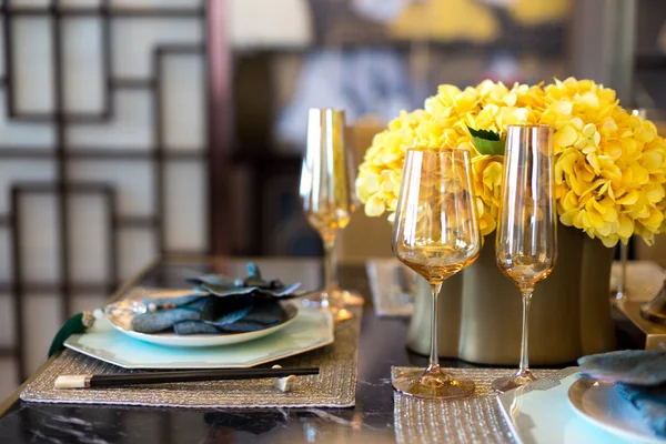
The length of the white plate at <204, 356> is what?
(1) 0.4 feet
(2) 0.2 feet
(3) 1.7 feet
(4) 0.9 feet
(4)
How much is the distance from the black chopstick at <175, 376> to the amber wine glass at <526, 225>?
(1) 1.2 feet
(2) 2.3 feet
(1)
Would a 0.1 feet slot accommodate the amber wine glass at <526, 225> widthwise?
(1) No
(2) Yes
(1)
